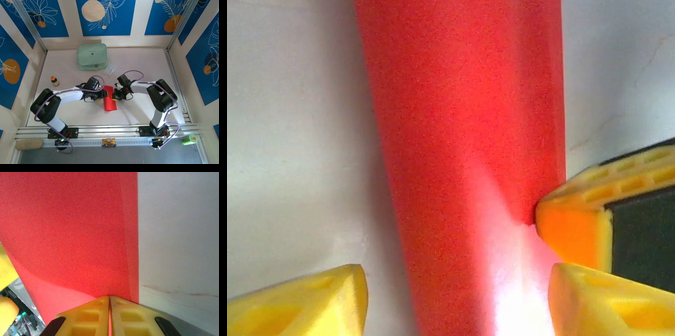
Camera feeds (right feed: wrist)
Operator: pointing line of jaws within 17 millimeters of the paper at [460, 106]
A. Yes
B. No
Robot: B. No
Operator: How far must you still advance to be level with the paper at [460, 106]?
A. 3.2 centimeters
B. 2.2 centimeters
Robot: A. 3.2 centimeters
